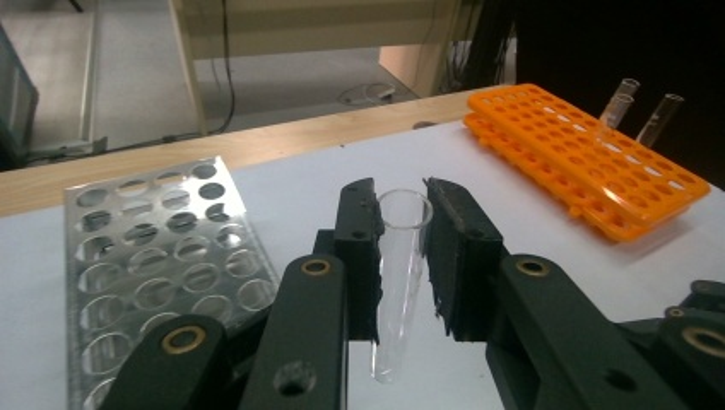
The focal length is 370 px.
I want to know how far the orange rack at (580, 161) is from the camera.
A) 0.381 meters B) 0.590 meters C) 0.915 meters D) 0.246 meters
A
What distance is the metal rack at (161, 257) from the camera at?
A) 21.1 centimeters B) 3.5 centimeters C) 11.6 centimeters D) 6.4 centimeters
A
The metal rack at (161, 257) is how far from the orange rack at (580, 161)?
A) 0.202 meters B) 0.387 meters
B
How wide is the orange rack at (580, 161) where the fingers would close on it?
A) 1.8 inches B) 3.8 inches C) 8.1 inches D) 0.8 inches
B
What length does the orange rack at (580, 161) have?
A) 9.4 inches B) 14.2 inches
A
